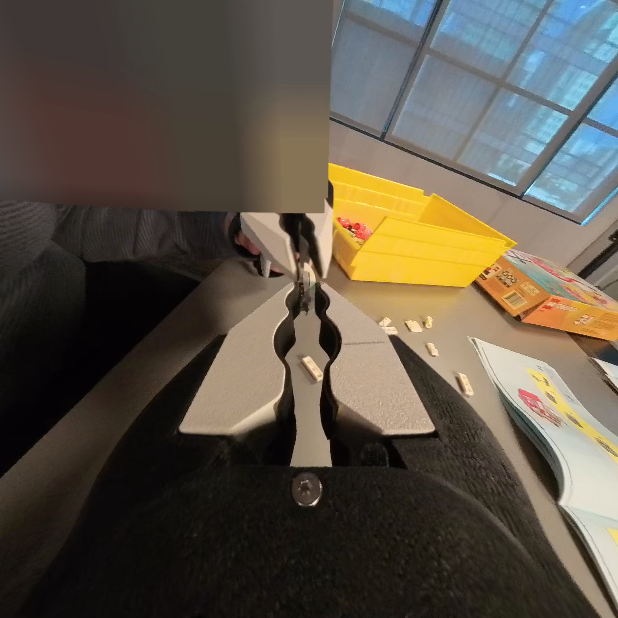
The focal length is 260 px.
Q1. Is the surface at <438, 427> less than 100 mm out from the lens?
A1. Yes

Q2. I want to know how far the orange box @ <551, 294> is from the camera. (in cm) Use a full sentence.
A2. The orange box @ <551, 294> appears at a camera distance of 40.6 cm.

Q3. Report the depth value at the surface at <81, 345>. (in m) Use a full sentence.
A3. The range from the camera to the surface at <81, 345> is 0.257 m.

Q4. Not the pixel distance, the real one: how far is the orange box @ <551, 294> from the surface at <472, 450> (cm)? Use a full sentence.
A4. The direct distance between the orange box @ <551, 294> and the surface at <472, 450> works out to 49.0 cm.

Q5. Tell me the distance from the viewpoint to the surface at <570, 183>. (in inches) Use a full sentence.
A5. From the lens, the surface at <570, 183> is about 100.4 in away.

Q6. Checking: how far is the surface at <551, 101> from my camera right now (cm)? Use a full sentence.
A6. The estimated depth of the surface at <551, 101> from the camera is 225.2 cm.

